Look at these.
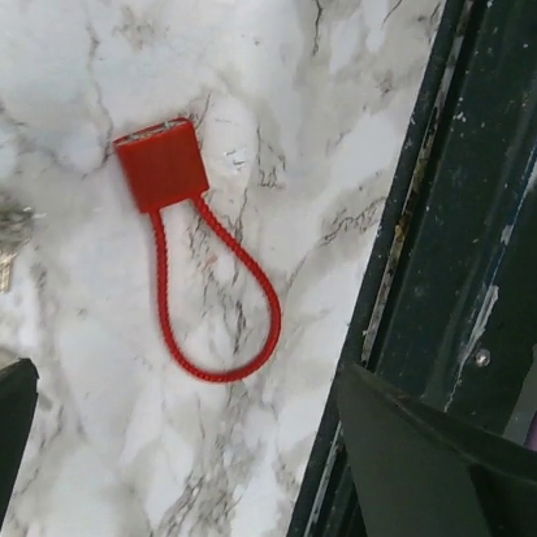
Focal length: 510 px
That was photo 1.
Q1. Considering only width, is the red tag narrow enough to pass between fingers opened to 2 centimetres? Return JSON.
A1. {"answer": false}

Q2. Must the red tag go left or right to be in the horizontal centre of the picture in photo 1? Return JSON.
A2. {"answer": "right"}

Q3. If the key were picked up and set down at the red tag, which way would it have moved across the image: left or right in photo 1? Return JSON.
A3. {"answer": "right"}

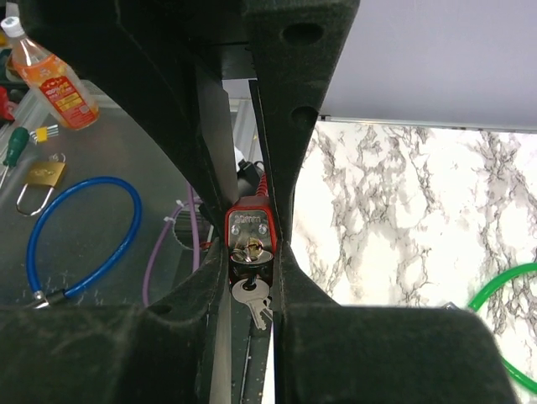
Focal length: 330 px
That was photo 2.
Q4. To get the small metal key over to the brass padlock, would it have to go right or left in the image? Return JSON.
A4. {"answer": "left"}

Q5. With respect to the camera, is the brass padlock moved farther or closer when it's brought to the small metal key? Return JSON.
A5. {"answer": "closer"}

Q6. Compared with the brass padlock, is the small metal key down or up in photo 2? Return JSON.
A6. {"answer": "down"}

